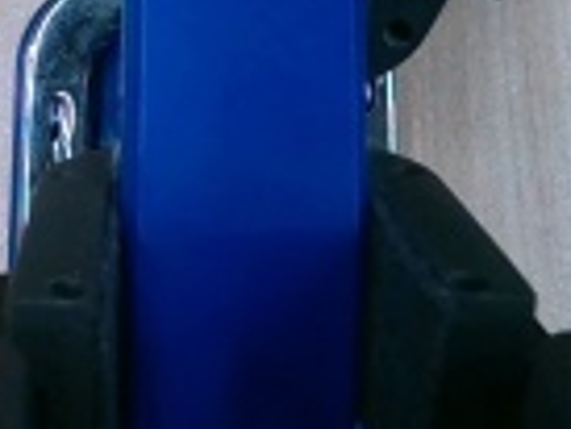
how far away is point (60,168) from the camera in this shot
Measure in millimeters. Roughly 87 millimeters.
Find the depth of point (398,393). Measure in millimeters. Roughly 75 millimeters.
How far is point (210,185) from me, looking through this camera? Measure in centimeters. Roughly 7.6 centimeters.
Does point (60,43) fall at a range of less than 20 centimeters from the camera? Yes.
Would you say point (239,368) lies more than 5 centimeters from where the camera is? Yes.
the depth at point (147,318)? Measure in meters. Roughly 0.075 meters.
